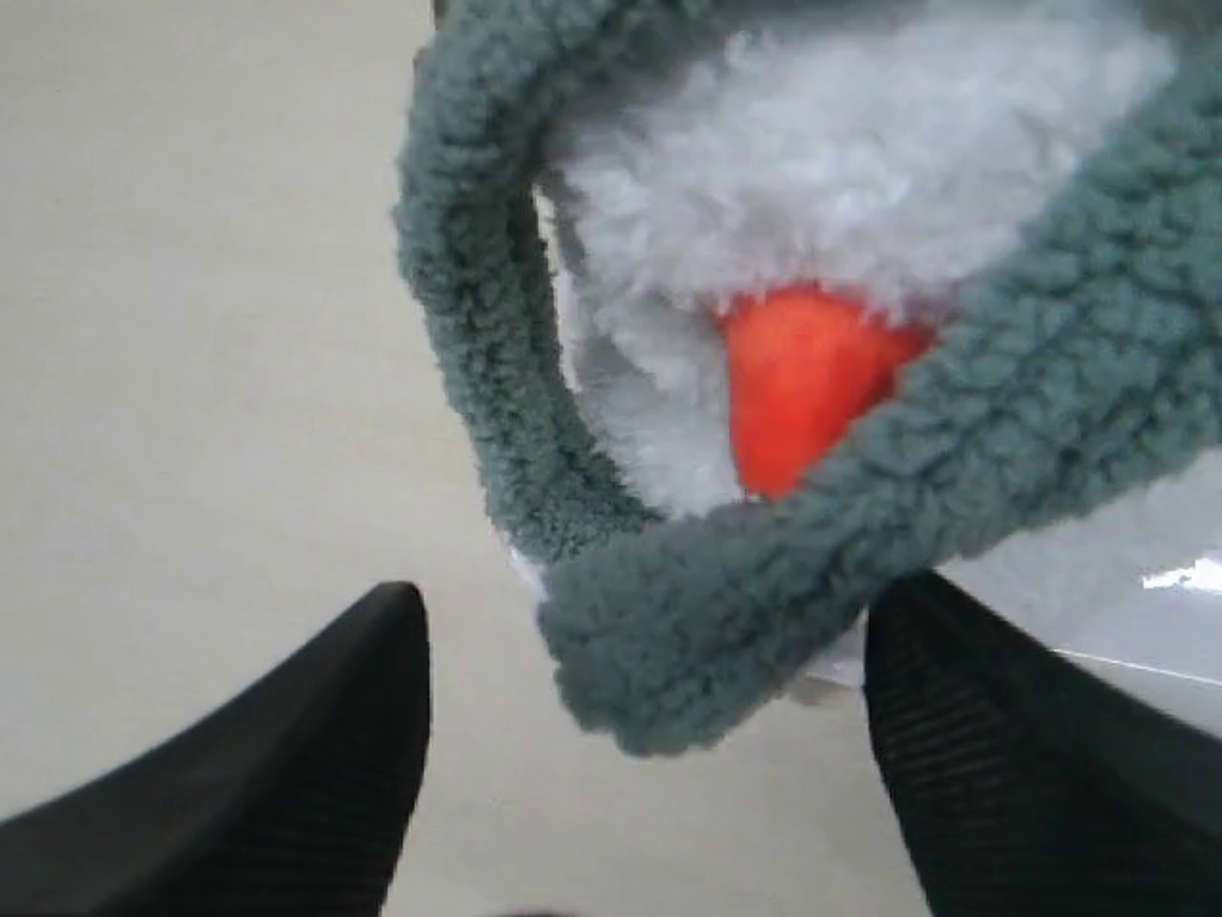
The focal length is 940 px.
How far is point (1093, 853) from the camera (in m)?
0.066
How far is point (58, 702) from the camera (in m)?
0.382
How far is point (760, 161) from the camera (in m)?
0.104
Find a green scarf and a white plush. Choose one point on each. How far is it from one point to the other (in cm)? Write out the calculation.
Green scarf: at (1072, 390), depth ≈ 9.4 cm
White plush: at (867, 148), depth ≈ 9.9 cm
Offset in the image plane ≈ 3.2 cm
Depth offset = 9.9 − 9.4 = 0.5 cm
Total distance = √(offset in the image plane² + depth offset²) = √(3.2² + 0.5²) = 3.2 cm
